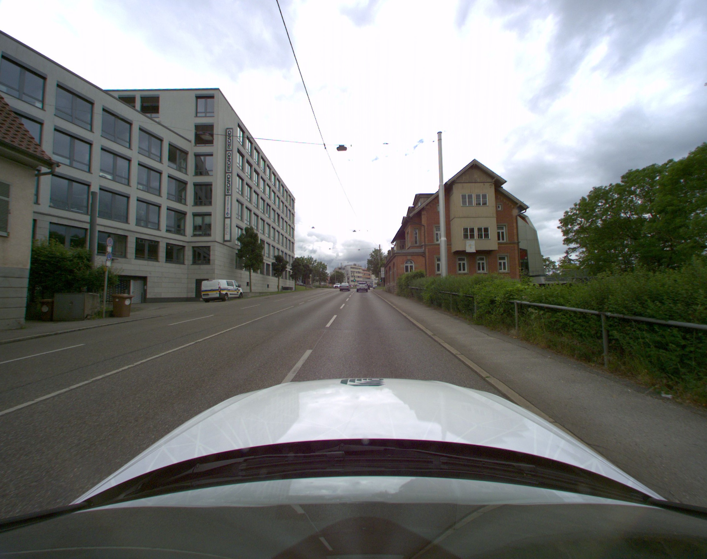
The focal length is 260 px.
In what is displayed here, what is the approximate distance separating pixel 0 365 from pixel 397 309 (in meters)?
12.7

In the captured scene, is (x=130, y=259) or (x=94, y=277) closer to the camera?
(x=94, y=277)

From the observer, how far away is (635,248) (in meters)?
34.2

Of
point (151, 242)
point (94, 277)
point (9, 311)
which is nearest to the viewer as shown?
point (9, 311)

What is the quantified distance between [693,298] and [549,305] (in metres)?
2.18

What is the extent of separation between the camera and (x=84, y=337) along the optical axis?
318 inches

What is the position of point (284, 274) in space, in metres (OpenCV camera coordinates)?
(-15.32, -0.67, 54.94)

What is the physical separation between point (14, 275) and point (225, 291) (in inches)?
597

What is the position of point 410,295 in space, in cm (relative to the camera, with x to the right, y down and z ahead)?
(420, 142, 2152)

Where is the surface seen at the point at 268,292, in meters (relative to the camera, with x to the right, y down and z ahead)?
(-13.00, 2.13, 38.27)

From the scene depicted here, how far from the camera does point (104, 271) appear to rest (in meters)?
12.4

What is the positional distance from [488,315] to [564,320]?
2.62m

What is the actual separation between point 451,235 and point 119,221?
3165 cm

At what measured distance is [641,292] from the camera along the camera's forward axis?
390 centimetres

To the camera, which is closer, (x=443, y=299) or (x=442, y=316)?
(x=442, y=316)

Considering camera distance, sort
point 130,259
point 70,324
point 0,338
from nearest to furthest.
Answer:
point 0,338, point 70,324, point 130,259

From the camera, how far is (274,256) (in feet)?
142

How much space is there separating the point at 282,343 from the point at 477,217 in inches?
1047

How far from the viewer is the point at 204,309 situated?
17174mm

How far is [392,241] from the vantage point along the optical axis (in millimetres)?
41624

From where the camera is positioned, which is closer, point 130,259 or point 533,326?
point 533,326

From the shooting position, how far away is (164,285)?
1046 inches

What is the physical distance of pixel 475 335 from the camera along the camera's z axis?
7.01 meters
